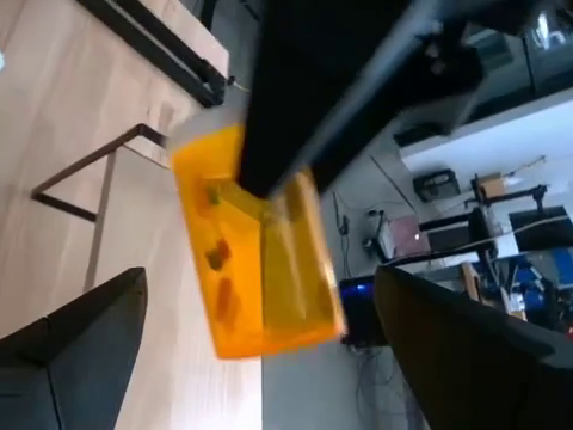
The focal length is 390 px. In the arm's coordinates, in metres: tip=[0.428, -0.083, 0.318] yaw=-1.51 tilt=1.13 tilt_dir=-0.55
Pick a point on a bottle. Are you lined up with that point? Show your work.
Bottle: at (258, 257)
Where the gripper would land if lowered vertically: (232, 288)
Error right in the image ≈ 0.003 m
Error up in the image ≈ 0.009 m
Image right, in the arm's axes = (cos(yaw), sin(yaw)) = (cos(-1.51), sin(-1.51)) = (0.061, -0.998)
Image up, in the arm's axes = (-sin(yaw), cos(yaw)) = (0.998, 0.061)
Move = error right × image right + error up × image up = 0.003 × (0.061, -0.998) + 0.009 × (0.998, 0.061) = (0.009, -0.002) m
New position = tip + move = (0.428, -0.083) + (0.009, -0.002) = (0.437, -0.085) m
Length of the move = √(0.009² + (-0.002)²) = 0.009 m
Lined up (within 0.02 m)? 0.009 < 0.02, so yes
